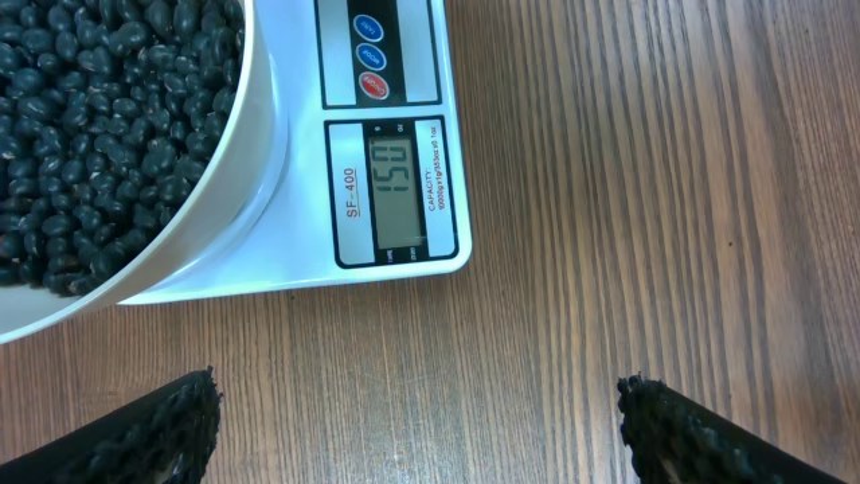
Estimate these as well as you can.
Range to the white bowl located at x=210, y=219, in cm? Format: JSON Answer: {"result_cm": 13.1}
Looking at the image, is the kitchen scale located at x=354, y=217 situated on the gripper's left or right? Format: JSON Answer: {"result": "left"}
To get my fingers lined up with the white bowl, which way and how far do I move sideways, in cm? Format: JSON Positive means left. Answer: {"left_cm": 6.6}
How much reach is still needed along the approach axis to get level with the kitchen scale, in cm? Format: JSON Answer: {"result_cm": 11.1}
